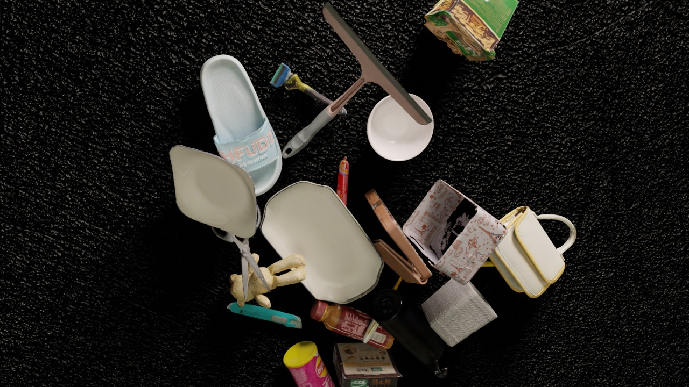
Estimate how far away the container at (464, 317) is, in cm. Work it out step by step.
Endpoints: (433, 330), (480, 293)
Actual span ≈ 12.1 cm
Span in pixels = √((480 - 433)² + (330 - 293)²) = 60 px
Focal length ≈ 490 px
Depth = focal length · actual span / span in pixels = 490 · 12.1 / 60 = 98.8 cm
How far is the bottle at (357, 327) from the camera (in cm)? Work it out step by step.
Endpoints: (312, 308), (394, 339)
Actual span ≈ 17.6 cm
Span in pixels = √((394 - 312)² + (339 - 308)²) = 88 px
Depth = focal length · actual span / span in pixels = 490 · 17.6 / 88 = 98.0 cm
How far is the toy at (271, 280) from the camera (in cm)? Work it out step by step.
Endpoints: (232, 295), (306, 273)
Actual span ≈ 14.4 cm
Span in pixels = √((306 - 232)² + (295 - 273)²) = 77 px
Depth = focal length · actual span / span in pixels = 490 · 14.4 / 77 = 91.6 cm
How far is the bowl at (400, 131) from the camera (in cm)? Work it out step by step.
Endpoints: (366, 127), (433, 127)
Actual span ≈ 12.0 cm
Span in pixels = 433 - 366 = 67 px
Depth = focal length · actual span / span in pixels = 490 · 12.0 / 67 = 87.8 cm
